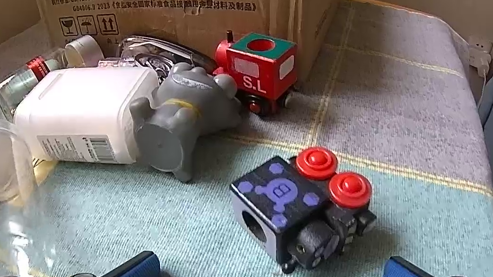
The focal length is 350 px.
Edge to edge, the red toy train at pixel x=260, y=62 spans 2.1 inches.
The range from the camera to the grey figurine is 7.1 inches.
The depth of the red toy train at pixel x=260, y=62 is 7.7 inches.
